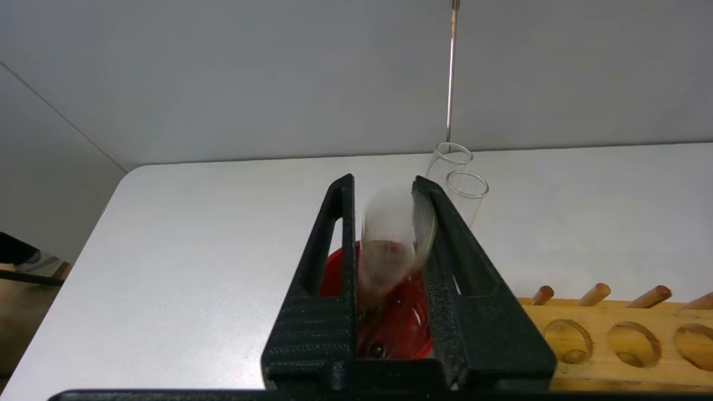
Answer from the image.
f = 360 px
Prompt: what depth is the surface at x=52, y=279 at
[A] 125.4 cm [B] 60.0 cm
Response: A

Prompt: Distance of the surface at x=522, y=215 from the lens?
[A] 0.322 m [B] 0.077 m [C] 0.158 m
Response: A

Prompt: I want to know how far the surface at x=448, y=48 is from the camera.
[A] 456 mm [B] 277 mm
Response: B

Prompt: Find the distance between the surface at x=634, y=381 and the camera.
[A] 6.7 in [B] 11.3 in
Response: A

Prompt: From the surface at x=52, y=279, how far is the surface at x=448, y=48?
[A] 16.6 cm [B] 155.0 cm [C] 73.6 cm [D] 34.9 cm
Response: B

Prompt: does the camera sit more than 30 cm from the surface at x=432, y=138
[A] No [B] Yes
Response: B

